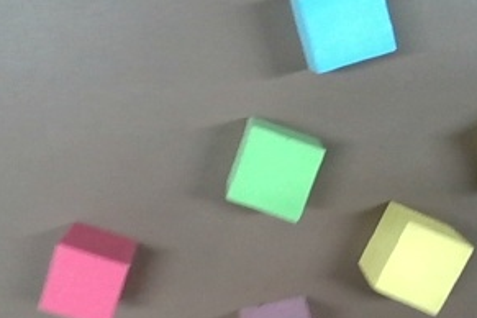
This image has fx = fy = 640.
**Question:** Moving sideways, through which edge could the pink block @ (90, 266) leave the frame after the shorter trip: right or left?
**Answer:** left

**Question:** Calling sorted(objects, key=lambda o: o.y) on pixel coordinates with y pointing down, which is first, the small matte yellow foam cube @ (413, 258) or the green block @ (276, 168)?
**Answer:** the green block

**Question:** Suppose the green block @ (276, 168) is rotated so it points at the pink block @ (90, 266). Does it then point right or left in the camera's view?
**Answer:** left

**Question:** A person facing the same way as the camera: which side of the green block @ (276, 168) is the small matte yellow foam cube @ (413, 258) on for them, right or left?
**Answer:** right

